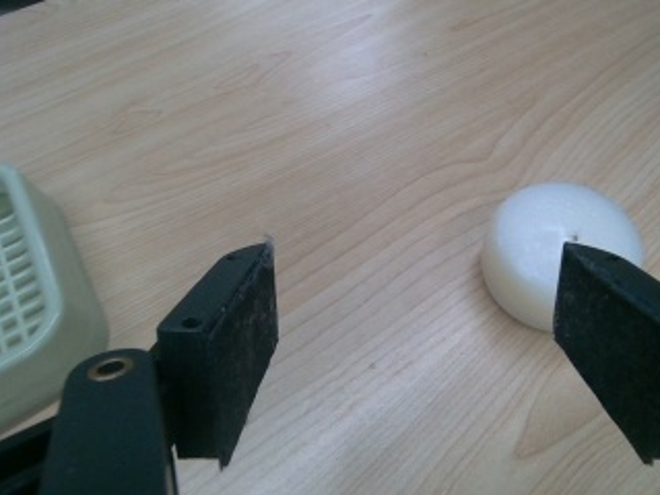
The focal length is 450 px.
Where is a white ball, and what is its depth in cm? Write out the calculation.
Position in the image: (555, 213)
Edge pixels: (491, 291), (613, 203)
Size in the image = sqrt((613 - 491)^2 + (291 - 203)^2) = 150 px
Actual size: about 6.6 cm
Depth = focal length * actual size / size in the image = 450 * 6.6 / 150 = 19.8 cm
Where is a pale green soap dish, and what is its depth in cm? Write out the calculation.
Position in the image: (17, 318)
Edge pixels: (19, 174), (19, 417)
Size in the image = 417 - 174 = 243 px
Actual size: about 11.7 cm
Depth = focal length * actual size / size in the image = 450 * 11.7 / 243 = 21.7 cm
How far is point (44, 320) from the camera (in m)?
0.180
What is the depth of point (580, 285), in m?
0.091
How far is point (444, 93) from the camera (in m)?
0.291
